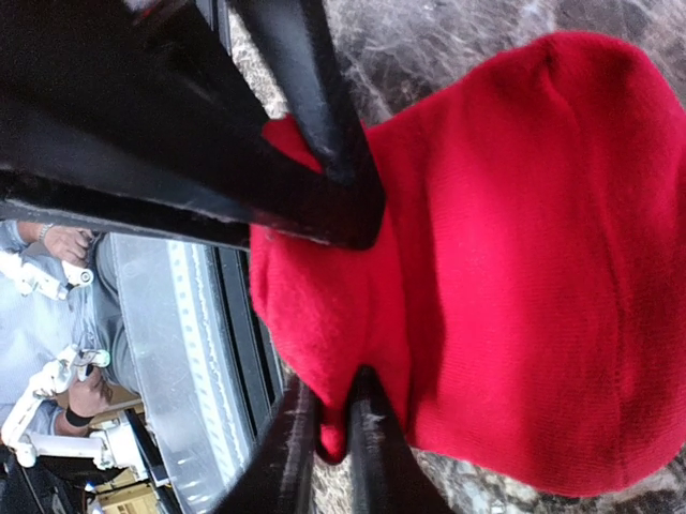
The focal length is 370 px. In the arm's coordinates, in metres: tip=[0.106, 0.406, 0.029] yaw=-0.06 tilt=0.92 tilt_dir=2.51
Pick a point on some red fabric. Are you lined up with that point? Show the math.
Red fabric: pixel (512, 305)
Going straight down, the gripper lands at: (379, 369)
Offset right in the picture ≈ 0.033 m
Offset up in the picture ≈ 0.024 m
Picture right, in the arm's axes = (cos(yaw), sin(yaw)) = (cos(-0.06), sin(-0.06)) = (0.998, -0.060)
Picture up, in the arm's axes = (-sin(yaw), cos(yaw)) = (0.060, 0.998)
Move = offset right × picture right + offset up × picture up = 0.033 × (0.998, -0.060) + 0.024 × (0.060, 0.998) = (0.034, 0.022) m
Target = tip + move = (0.106, 0.406) + (0.034, 0.022) = (0.140, 0.428) m
Distance to move = √(0.034² + 0.022²) = 0.040 m
Lined up (within 0.02 m)? 0.040 ≥ 0.02, so no
